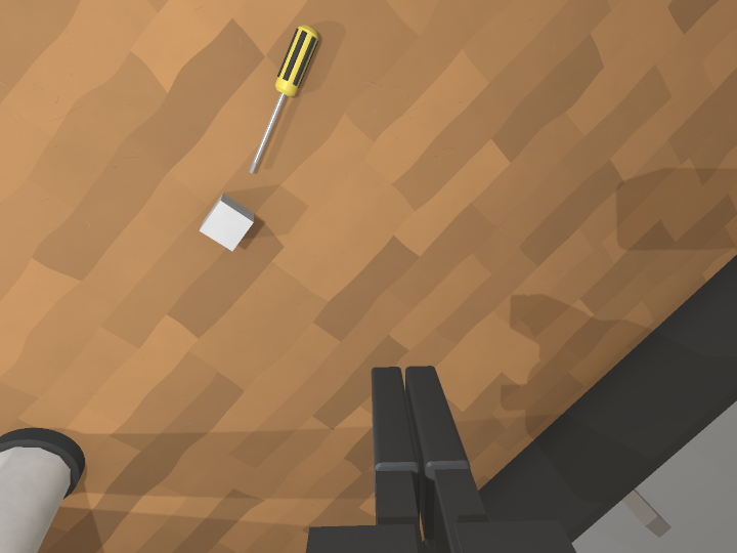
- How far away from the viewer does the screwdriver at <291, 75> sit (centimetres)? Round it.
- 36 centimetres.
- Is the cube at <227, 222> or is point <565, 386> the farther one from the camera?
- Point <565, 386>.
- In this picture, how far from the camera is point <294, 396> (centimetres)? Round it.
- 50 centimetres.
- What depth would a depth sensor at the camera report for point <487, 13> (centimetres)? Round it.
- 40 centimetres.
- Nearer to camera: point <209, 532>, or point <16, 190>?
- Point <16, 190>.
